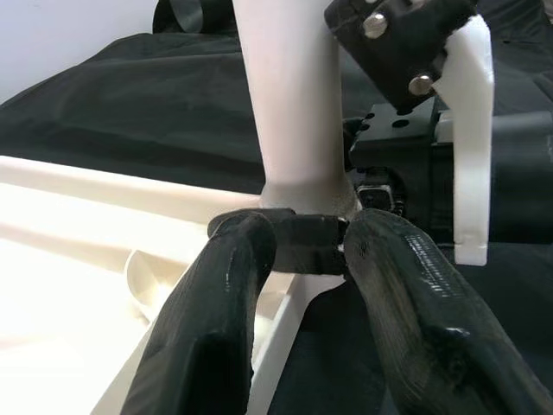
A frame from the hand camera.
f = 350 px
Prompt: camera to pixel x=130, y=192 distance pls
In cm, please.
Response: about 20.7 centimetres

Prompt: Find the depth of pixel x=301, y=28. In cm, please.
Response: about 10.6 centimetres

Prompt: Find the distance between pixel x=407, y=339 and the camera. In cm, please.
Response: about 6.1 centimetres

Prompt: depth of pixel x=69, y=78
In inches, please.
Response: about 20.2 inches

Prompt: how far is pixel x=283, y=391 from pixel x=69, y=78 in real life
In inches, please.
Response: about 21.6 inches

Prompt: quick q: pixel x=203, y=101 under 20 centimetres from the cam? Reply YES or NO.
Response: NO

